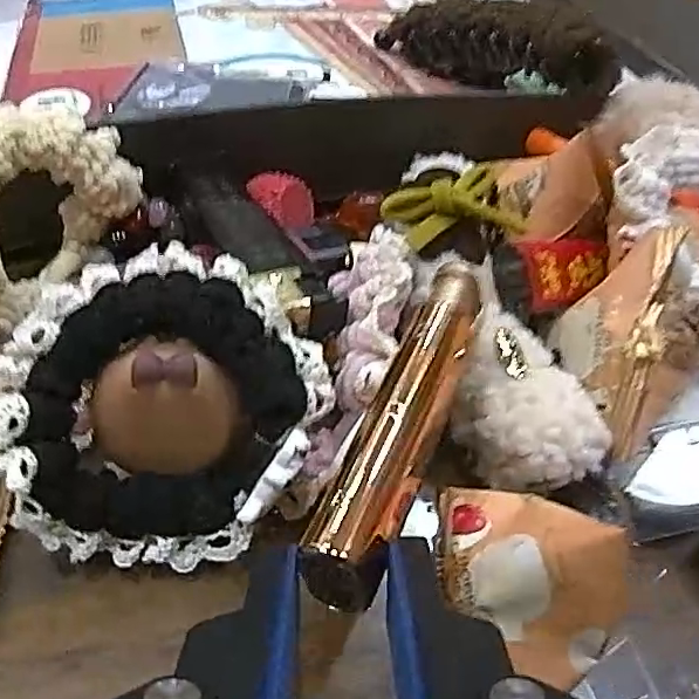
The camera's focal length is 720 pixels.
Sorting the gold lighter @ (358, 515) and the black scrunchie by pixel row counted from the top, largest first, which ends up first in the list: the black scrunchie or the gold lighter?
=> the gold lighter
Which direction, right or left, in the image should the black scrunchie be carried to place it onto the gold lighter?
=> right
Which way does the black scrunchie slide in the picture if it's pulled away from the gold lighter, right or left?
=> left
